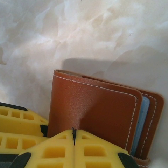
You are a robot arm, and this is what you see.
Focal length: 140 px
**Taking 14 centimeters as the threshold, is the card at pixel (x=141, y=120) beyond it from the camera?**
No

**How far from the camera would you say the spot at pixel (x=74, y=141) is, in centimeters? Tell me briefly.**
The depth of the spot at pixel (x=74, y=141) is 7.4 centimeters.

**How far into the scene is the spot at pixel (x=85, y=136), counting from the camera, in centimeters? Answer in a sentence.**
The camera sees the spot at pixel (x=85, y=136) at a depth of 8.1 centimeters.

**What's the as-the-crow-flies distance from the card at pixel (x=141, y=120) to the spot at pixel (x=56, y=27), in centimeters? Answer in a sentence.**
The Euclidean distance from the card at pixel (x=141, y=120) to the spot at pixel (x=56, y=27) measures 10.2 centimeters.

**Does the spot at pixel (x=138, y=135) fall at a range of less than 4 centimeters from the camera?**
No

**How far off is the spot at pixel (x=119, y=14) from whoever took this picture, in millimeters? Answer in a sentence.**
Seen from the camera, the spot at pixel (x=119, y=14) lies at a depth of 94 millimeters.

